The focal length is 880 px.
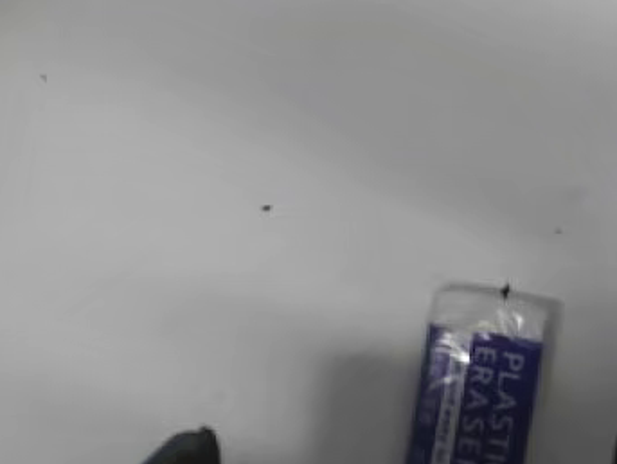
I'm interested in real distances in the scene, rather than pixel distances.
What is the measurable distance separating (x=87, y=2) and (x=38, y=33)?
0.036 ft

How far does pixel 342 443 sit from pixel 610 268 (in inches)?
2.28

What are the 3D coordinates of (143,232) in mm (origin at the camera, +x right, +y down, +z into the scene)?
(-31, 0, 169)

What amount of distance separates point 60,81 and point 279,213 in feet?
0.161

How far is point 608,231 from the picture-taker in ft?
0.512

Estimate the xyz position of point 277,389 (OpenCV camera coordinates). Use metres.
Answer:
(-0.006, 0.029, 0.162)

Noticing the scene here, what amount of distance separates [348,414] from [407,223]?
36mm

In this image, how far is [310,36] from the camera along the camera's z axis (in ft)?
0.552

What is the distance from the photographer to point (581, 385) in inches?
6.06

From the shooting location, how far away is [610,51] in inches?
6.28

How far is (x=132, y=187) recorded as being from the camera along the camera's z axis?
17.1 centimetres

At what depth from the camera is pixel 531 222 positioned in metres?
0.158

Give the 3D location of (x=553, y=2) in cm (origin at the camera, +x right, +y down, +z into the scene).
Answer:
(4.5, -4.2, 16.2)

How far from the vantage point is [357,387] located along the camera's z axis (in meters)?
0.160

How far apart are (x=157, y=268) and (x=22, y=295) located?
0.026 metres

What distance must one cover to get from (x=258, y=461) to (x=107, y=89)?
0.075 metres

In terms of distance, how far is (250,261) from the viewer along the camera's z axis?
166mm

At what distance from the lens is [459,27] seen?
164 mm
